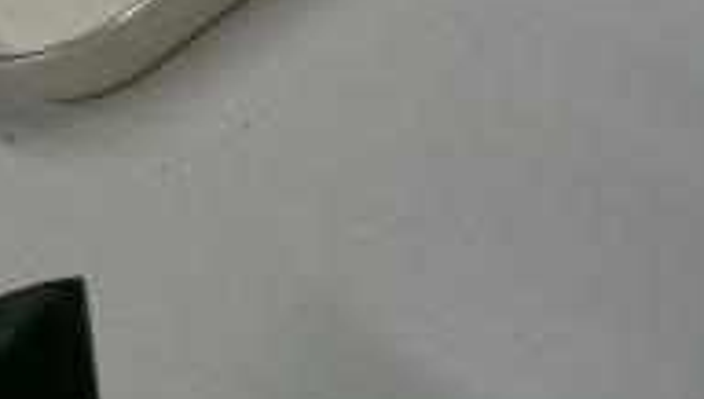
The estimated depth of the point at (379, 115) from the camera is 15.9 centimeters.
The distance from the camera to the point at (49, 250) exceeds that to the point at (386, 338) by 2.9 centimeters.
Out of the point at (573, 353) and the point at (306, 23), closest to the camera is the point at (573, 353).
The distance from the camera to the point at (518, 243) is 13.3 centimeters.
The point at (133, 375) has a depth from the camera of 13.5 centimeters.
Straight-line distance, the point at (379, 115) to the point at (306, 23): 3.5 centimeters.
